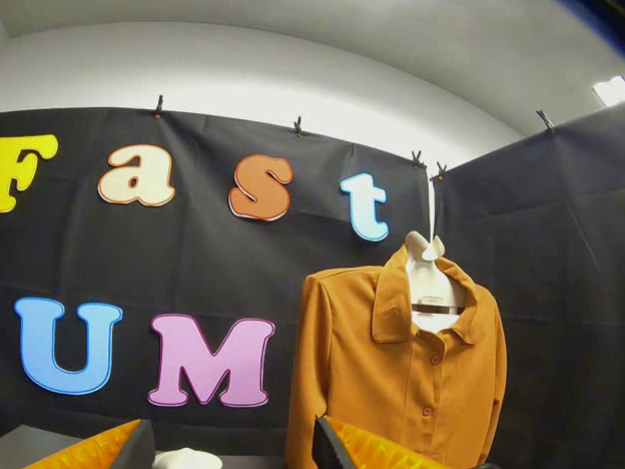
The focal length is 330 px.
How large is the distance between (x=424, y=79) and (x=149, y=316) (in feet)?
6.89

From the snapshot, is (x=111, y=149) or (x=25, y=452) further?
(x=111, y=149)

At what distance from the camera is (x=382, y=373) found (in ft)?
1.42

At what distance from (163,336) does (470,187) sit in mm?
1286

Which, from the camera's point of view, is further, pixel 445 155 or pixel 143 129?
pixel 445 155

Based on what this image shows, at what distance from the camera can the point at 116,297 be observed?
74.5 centimetres

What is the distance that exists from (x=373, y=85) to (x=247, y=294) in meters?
1.36

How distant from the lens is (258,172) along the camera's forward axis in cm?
106.1

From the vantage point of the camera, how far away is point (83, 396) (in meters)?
0.61

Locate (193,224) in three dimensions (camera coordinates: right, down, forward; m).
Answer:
(-0.342, -0.038, 0.915)

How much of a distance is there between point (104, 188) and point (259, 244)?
0.51m

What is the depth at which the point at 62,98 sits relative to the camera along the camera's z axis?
827 millimetres

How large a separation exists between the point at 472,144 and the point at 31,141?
82.76 inches

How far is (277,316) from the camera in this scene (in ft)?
3.07

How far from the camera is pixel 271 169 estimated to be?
1085mm

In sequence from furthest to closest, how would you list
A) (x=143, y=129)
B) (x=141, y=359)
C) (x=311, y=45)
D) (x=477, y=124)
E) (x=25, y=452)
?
(x=477, y=124) > (x=311, y=45) > (x=143, y=129) > (x=141, y=359) > (x=25, y=452)

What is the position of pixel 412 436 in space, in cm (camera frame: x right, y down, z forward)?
(18.3, 35.0, 41.3)

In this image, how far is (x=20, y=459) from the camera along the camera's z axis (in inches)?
8.78

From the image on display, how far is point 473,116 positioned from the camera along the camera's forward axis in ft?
6.24

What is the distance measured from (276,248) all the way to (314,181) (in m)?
0.32

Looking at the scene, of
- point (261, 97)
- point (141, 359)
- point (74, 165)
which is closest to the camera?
point (141, 359)

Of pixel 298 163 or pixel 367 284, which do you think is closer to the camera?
pixel 367 284

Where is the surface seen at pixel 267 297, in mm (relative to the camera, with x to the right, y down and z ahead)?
(-129, 211, 944)
